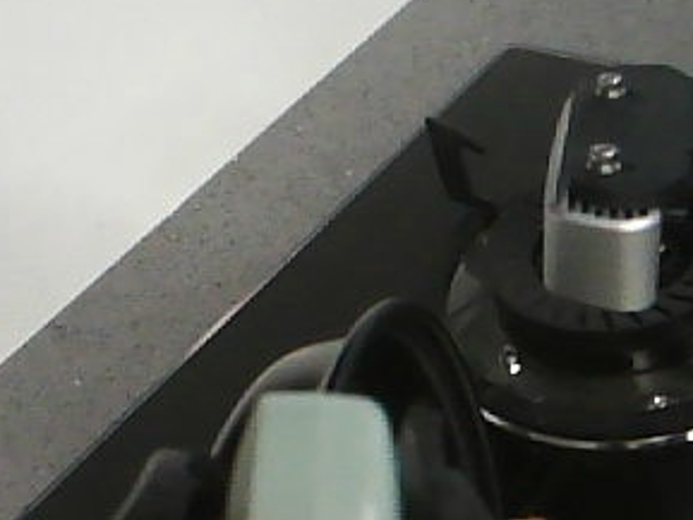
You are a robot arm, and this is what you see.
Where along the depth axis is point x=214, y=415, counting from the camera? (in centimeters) It's about 55.4 cm away.
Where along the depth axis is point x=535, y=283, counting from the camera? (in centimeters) It's about 50.8 cm away.
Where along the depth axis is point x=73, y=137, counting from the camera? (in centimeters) It's about 61.8 cm away.
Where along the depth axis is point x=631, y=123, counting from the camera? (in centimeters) It's about 26.8 cm away.
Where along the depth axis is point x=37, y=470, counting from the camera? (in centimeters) It's about 56.3 cm away.
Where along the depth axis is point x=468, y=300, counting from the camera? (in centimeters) It's about 53.8 cm away.
